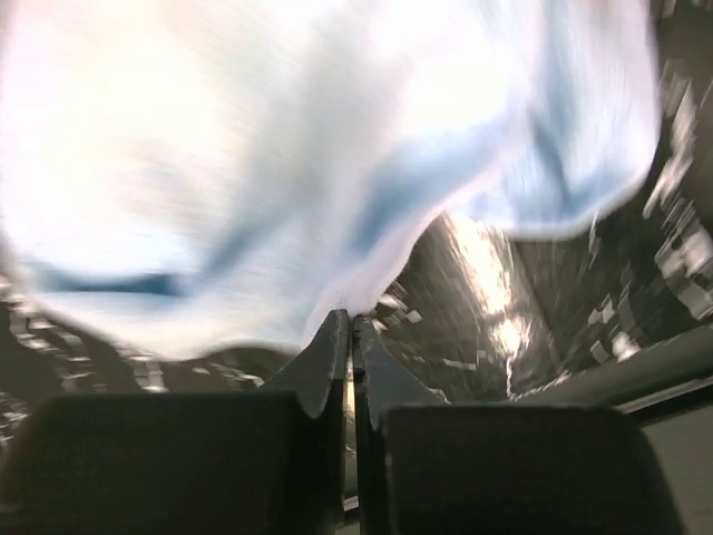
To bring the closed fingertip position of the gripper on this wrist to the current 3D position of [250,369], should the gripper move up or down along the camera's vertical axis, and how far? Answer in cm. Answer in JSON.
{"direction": "down", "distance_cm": 3.4}

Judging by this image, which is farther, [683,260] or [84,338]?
[84,338]

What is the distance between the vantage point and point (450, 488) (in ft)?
0.097

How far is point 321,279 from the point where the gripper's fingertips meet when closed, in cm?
5.0

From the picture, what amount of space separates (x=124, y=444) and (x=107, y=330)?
18.2 cm

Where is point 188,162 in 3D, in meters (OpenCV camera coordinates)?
(-0.071, -0.046, 0.181)

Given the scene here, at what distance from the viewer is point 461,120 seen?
175mm

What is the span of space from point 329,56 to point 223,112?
48 millimetres

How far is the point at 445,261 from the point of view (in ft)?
0.709

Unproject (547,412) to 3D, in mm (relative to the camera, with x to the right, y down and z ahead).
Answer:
(15, 11, 33)

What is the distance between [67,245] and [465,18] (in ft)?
0.604

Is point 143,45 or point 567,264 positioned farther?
point 567,264

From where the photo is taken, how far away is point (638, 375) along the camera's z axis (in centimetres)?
22.3

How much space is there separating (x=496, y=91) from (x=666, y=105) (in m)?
0.089

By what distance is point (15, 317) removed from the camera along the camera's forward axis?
239 mm

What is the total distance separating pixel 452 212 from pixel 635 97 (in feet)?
0.277

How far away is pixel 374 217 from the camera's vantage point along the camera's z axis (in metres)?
0.189

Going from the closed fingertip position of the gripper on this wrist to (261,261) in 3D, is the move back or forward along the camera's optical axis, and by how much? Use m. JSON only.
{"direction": "forward", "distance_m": 0.043}

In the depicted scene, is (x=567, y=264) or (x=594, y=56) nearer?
(x=594, y=56)

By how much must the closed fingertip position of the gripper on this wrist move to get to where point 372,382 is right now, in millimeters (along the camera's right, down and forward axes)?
(5, 3, -63)

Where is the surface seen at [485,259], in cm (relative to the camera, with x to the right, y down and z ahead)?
(6.3, -0.6, 21.4)

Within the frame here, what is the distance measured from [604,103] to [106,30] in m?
0.197

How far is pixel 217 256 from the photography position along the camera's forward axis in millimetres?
187

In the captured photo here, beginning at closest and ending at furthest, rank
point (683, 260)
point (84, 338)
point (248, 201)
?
point (248, 201), point (683, 260), point (84, 338)

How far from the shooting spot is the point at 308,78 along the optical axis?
0.573 feet

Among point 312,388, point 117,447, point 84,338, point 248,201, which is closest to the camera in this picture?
point 117,447

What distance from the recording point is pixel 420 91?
17.3cm
